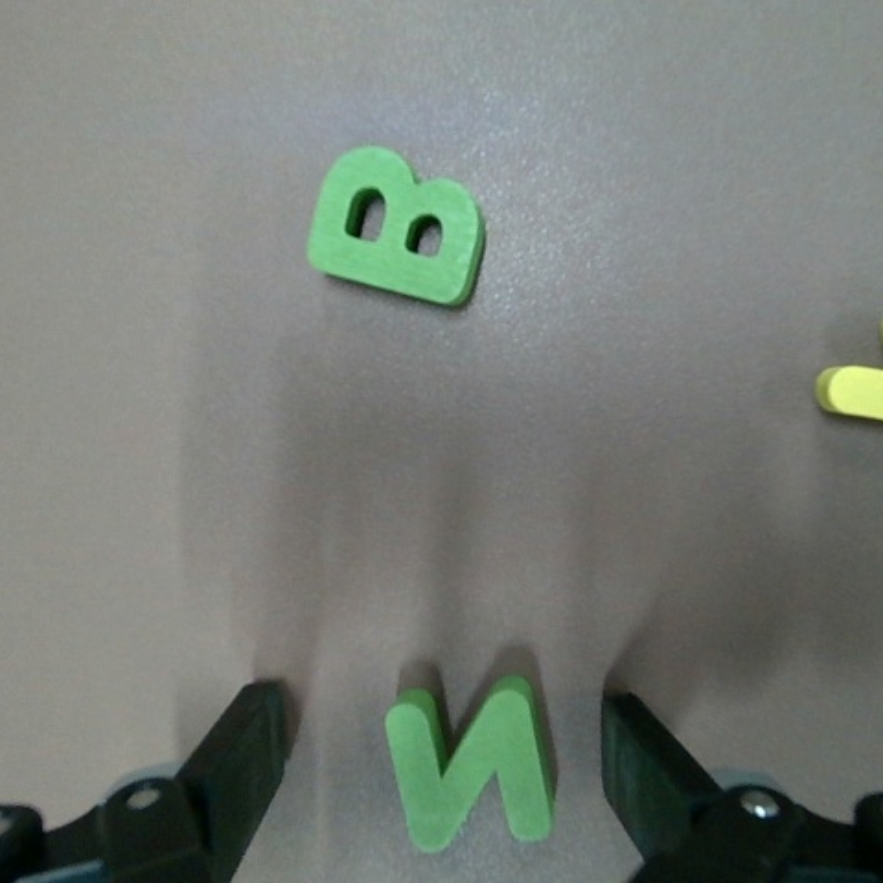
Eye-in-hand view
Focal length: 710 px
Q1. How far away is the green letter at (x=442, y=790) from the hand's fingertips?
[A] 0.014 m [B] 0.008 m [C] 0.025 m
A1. C

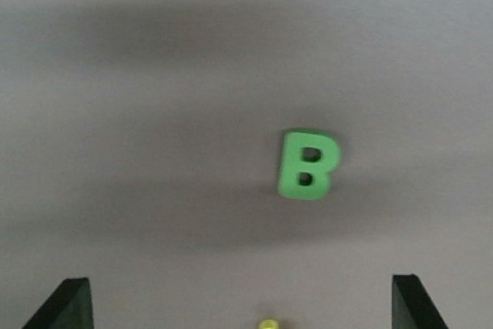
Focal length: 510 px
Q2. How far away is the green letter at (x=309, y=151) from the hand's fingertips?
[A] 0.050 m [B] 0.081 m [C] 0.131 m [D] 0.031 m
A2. B

